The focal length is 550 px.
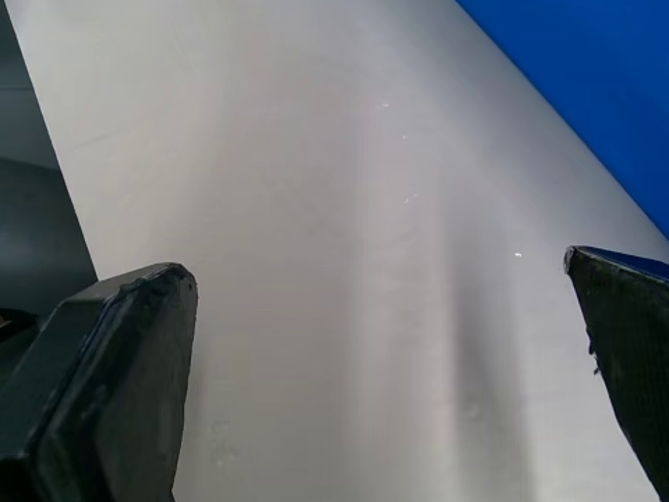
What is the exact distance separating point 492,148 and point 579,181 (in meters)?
0.03

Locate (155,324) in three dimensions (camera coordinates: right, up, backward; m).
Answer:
(-0.024, -0.010, -0.074)

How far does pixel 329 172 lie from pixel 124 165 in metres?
0.07

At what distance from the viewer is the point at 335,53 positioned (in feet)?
0.63

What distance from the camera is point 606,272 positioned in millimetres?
82

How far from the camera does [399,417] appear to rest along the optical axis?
0.13m

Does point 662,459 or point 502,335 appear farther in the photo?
point 502,335

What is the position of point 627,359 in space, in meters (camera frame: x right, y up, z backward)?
(0.044, -0.016, -0.080)

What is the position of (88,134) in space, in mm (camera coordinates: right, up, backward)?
(-84, 40, -184)

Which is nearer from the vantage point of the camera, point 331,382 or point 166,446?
point 166,446

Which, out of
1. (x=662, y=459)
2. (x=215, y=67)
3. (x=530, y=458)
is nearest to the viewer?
(x=662, y=459)

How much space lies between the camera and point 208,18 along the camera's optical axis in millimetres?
203

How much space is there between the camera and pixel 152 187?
0.17 meters

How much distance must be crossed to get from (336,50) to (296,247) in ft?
0.26

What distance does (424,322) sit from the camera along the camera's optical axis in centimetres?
14.3

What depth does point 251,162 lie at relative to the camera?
0.17 metres

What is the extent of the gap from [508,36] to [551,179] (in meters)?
0.06

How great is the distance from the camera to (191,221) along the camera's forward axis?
164 mm

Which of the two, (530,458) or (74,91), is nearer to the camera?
(530,458)

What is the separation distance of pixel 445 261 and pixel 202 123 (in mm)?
92

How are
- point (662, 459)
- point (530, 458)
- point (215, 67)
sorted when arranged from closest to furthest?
point (662, 459)
point (530, 458)
point (215, 67)

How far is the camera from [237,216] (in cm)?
16.3
